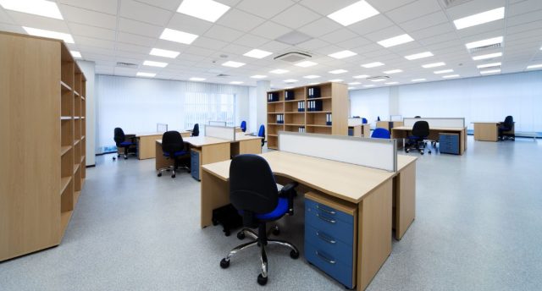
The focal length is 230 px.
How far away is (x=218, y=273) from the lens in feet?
5.98

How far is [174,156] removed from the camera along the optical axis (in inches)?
184

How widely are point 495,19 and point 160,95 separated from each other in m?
9.82

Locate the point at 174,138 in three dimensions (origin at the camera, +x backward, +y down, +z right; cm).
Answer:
(-465, -15, -196)

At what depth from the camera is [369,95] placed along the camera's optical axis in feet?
47.9

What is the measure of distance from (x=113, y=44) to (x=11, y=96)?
3.42 metres

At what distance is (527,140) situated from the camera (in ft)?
31.1

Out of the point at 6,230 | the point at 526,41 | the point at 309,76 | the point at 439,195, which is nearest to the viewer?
the point at 6,230

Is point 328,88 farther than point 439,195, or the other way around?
point 328,88

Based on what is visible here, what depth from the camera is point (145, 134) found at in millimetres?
6906

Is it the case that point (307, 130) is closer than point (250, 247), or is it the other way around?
point (250, 247)

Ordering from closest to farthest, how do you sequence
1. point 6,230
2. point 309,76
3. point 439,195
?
point 6,230, point 439,195, point 309,76

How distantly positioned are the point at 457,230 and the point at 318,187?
1859 mm

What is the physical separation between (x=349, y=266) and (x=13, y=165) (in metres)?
2.86

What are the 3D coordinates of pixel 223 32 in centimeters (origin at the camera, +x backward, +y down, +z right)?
(-427, -212, -88)

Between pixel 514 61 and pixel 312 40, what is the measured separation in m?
7.24

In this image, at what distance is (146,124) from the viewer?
29.1 ft

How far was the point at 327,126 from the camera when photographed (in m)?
5.75

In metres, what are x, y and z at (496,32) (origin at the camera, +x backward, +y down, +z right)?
(-4.52, -2.24, 4.48)

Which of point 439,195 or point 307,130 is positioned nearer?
point 439,195

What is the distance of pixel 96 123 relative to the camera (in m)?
7.76

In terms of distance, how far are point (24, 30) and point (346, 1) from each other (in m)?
5.49

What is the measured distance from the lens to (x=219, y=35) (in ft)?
14.4
